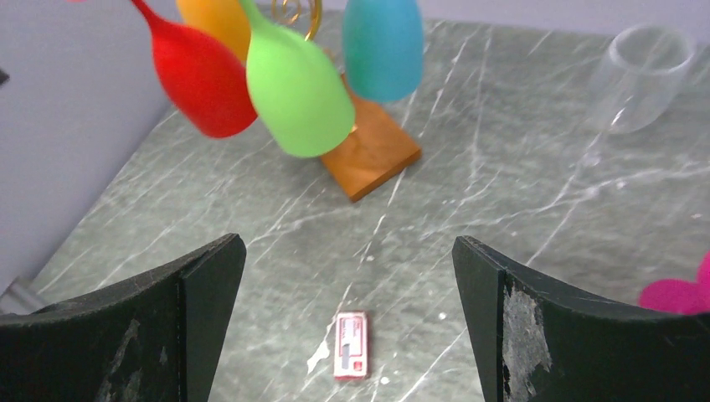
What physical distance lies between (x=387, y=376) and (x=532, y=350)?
0.353 metres

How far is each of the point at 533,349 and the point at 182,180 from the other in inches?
24.92

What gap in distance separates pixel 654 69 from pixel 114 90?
2.515 ft

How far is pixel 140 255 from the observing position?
0.558 metres

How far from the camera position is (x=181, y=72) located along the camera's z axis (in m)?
0.323

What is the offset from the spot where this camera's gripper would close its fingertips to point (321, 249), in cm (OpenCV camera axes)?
(-4.9, 4.8, 33.9)

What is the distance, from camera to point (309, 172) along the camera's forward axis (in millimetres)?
553

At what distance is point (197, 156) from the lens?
2.067 feet

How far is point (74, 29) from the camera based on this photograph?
0.561 meters

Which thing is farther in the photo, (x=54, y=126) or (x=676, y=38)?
(x=54, y=126)

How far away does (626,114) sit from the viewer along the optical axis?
1.127 feet

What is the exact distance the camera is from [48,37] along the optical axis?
1.766 ft

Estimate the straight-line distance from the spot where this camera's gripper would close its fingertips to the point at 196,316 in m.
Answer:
0.062

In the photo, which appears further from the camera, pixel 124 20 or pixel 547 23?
pixel 124 20

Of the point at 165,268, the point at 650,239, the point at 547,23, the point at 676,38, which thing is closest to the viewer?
the point at 165,268

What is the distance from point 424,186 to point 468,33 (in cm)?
30.4

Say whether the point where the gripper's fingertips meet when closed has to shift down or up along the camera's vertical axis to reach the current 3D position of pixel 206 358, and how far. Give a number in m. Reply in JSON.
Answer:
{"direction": "down", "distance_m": 0.032}

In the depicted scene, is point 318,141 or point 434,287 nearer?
point 318,141

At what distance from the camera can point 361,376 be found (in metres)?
0.389

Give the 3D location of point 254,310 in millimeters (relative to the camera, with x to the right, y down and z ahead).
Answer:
(-138, 144, 470)

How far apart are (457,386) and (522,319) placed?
34.0cm

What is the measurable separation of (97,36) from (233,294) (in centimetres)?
66.8

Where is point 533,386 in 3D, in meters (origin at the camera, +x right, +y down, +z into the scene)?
(0.039, 0.042, 0.081)

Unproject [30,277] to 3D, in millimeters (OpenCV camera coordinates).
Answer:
(-549, 130, 597)

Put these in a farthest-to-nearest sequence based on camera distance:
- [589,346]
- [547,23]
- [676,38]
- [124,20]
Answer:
1. [124,20]
2. [547,23]
3. [676,38]
4. [589,346]

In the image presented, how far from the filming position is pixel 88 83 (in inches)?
23.53

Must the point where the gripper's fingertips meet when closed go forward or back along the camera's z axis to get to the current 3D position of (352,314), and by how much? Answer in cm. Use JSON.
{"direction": "forward", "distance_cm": 27.2}
